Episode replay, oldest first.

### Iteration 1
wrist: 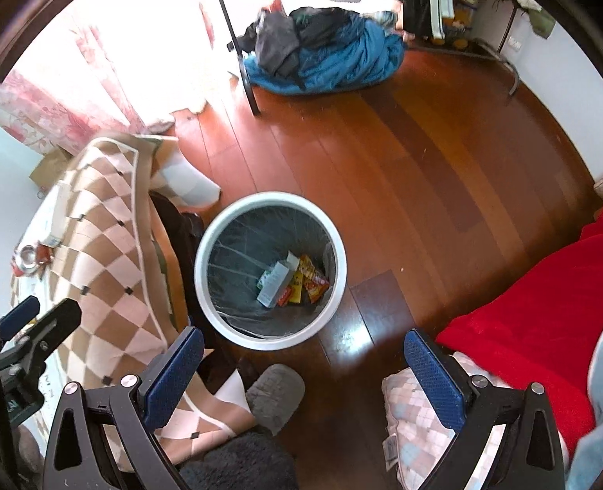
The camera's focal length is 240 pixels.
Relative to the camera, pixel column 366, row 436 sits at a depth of 49.2 cm.

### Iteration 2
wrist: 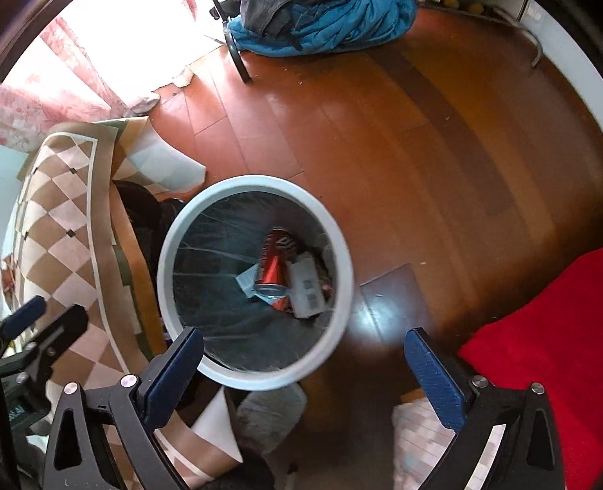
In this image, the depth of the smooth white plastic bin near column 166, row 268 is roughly 29.2 cm.
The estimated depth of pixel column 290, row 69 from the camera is 63.7 cm.
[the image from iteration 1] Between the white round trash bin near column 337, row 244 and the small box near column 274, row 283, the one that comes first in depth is the white round trash bin.
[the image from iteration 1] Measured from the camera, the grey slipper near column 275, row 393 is 49.6 cm away.
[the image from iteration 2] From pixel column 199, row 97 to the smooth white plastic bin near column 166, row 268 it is 72.1 cm.
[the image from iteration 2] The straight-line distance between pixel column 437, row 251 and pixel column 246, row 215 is 41.0 cm.
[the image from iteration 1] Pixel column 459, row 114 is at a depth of 72.5 cm.
